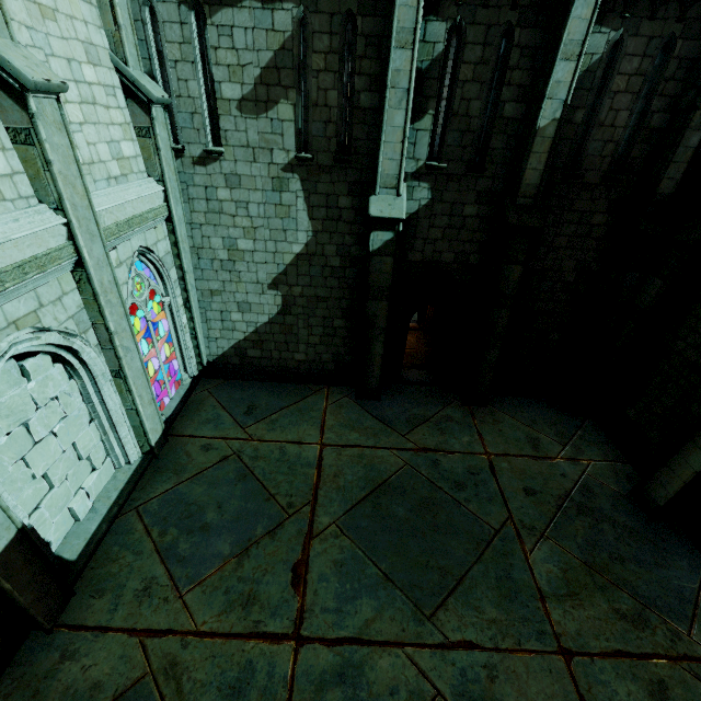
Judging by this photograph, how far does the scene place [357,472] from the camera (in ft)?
27.2

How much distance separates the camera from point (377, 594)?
6.17m

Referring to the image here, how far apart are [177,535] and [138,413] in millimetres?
2625

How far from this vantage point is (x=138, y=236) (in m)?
7.48

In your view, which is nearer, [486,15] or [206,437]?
[486,15]

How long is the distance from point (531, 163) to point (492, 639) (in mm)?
9231

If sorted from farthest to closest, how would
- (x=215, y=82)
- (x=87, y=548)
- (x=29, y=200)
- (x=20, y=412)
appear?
(x=215, y=82), (x=87, y=548), (x=20, y=412), (x=29, y=200)

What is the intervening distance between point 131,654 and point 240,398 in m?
5.90

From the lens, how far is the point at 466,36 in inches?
275

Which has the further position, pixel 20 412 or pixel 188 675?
pixel 20 412

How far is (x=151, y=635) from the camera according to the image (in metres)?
5.50

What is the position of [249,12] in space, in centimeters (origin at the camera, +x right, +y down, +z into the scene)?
(-199, -662, 687)

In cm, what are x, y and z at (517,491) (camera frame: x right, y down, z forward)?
(387, 326, 812)

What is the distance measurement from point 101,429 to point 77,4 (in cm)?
765

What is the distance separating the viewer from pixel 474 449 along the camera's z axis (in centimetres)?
911

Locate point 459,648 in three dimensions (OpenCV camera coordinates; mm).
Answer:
(1738, 4760, 5590)

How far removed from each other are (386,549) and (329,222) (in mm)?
7517

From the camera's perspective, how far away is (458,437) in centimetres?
944

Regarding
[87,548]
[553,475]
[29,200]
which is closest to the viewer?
[29,200]

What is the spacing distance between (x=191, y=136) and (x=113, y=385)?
5.79 meters

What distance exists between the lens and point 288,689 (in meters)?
5.08

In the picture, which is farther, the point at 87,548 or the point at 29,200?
the point at 87,548

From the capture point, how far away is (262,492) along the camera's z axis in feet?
25.3
